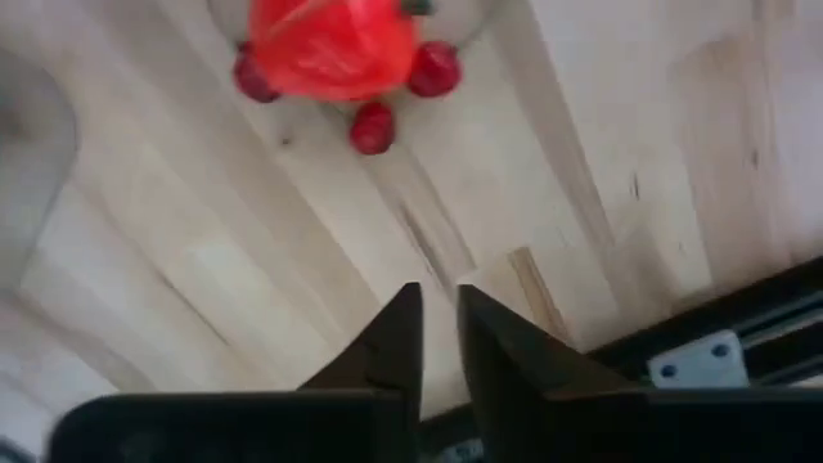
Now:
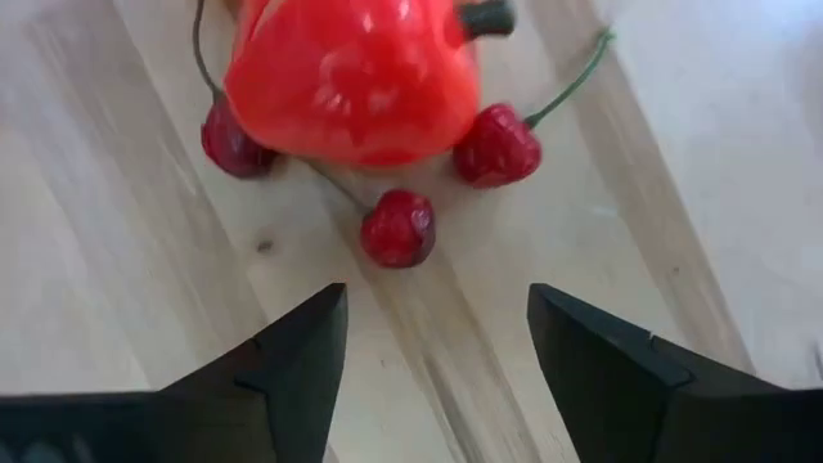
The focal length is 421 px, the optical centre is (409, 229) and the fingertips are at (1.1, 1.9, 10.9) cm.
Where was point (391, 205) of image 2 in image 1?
[367, 118]
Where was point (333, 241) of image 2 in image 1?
[331, 138]
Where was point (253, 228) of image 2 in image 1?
[276, 131]
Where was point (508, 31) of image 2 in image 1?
[430, 13]
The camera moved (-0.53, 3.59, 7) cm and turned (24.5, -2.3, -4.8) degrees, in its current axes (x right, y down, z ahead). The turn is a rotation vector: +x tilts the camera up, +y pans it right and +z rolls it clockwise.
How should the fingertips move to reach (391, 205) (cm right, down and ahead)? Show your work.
Match in image 1: (367, 118)
Lens distortion: small
With the camera's turn undone = (367, 118) rotated by (-24.5, 2.3, 4.8) degrees = (387, 299)
Shift in y = 299 - 205 = 94 px
Pixels from centre = 299 - 229 = 70 px
Depth = (focal length * move down - pixels from centre * move ahead) / shift = (421 * 3.59 - 70 * 7) / 94 = (1511.39 - 490) / 94 = 1021.39 / 94 = 10.9 cm
Right of the camera = (x - centre x) * depth / focal length = (391 - 409) * 10.9 / 421 = -0.5 cm
Down from the camera = (y - centre y) * depth / focal length = (205 - 229) * 10.9 / 421 = -0.6 cm
From the fingertips = (right, down, depth) - fingertips = (-0.5, -0.6, 10.9) - (1.1, 1.9, 10.9) = (-1.6, -2.5, 0.0) cm
Between the fingers? no
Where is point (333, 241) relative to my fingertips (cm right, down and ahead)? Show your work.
Match in image 1: (331, 138)
Lens distortion: small
With the camera's turn undone = (331, 138) rotated by (-24.5, 2.3, 4.8) degrees = (349, 315)
Shift in y = 315 - 241 = 74 px
Pixels from centre = 315 - 229 = 86 px
Depth = (focal length * move down - pixels from centre * move ahead) / shift = (421 * 3.59 - 86 * 7) / 74 = (1511.39 - 602) / 74 = 909.39 / 74 = 12.3 cm
Right of the camera = (x - centre x) * depth / focal length = (333 - 409) * 12.3 / 421 = -2.2 cm
Down from the camera = (y - centre y) * depth / focal length = (241 - 229) * 12.3 / 421 = 0.4 cm
From the fingertips = (right, down, depth) - fingertips = (-2.2, 0.4, 12.3) - (1.1, 1.9, 10.9) = (-3.3, -1.5, 1.4) cm
Between the fingers? no
